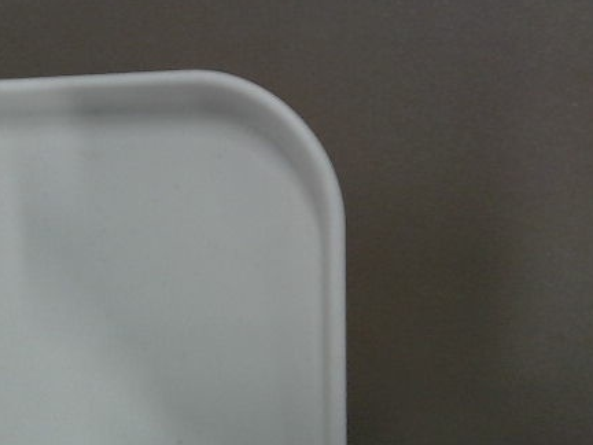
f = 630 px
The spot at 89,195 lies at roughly 8.2 inches from the camera.
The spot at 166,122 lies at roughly 8.1 inches from the camera.
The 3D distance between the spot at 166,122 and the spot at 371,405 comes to 4.7 inches.
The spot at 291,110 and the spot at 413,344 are 3.5 inches apart.
